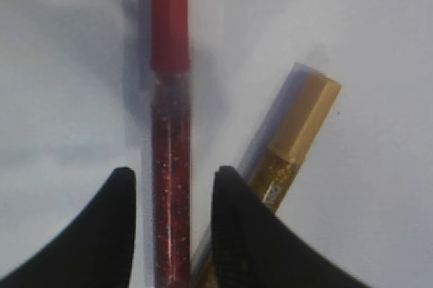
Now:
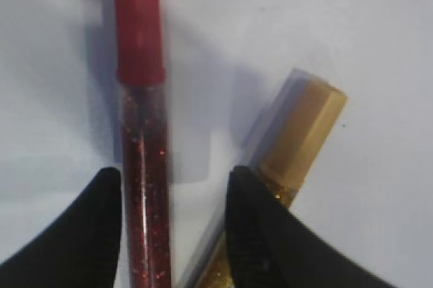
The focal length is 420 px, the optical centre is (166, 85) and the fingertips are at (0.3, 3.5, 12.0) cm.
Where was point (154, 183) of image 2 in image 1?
[179, 156]
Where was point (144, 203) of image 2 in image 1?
[169, 175]
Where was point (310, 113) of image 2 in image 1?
[309, 100]
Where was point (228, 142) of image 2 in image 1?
[242, 122]
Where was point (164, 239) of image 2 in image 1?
[186, 207]
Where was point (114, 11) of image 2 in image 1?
[150, 12]
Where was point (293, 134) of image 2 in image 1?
[296, 118]
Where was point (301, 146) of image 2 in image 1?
[302, 128]
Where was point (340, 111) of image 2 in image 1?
[335, 97]
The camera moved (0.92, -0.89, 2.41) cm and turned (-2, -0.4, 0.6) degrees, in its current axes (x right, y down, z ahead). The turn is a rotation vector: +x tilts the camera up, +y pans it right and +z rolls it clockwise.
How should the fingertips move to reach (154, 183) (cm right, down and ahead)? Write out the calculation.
In image 1: (179, 156)
Lens distortion: small
Without the rotation = (179, 156) rotated by (2, 0.4, -0.6) degrees = (183, 141)
Disparity in y = 141 − 183 = -42 px
Pixels from centre = 141 − 85 = 56 px
Depth = (focal length × move down − pixels from centre × move ahead) / disparity = (420 × (-0.89) − 56 × 2.41) / (-42) = (-373.8 − 134.96) / (-42) = -508.76 / (-42) = 12.1 cm
Right of the camera = (x − centre x) × depth / focal length = (154 − 166) × 12.1 / 420 = -0.3 cm
Down from the camera = (y − centre y) × depth / focal length = (183 − 85) × 12.1 / 420 = 2.8 cm
From the fingertips = (right, down, depth) − fingertips = (-0.3, 2.8, 12.1) − (0.3, 3.5, 12.0) = (-0.6, -0.7, 0.1) cm
Between the fingers? yes
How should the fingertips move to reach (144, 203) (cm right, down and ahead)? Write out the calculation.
In image 1: (169, 175)
Lens distortion: small
Without the rotation = (169, 175) rotated by (2, 0.4, -0.6) degrees = (173, 160)
Disparity in y = 160 − 203 = -43 px
Pixels from centre = 160 − 85 = 75 px
Depth = (focal length × move down − pixels from centre × move ahead) / disparity = (420 × (-0.89) − 75 × 2.41) / (-43) = (-373.8 − 180.75) / (-43) = -554.55 / (-43) = 12.9 cm
Right of the camera = (x − centre x) × depth / focal length = (144 − 166) × 12.9 / 420 = -0.7 cm
Down from the camera = (y − centre y) × depth / focal length = (203 − 85) × 12.9 / 420 = 3.6 cm
From the fingertips = (right, down, depth) − fingertips = (-0.7, 3.6, 12.9) − (0.3, 3.5, 12.0) = (-1.0, 0.1, 0.9) cm
Between the fingers? maybe
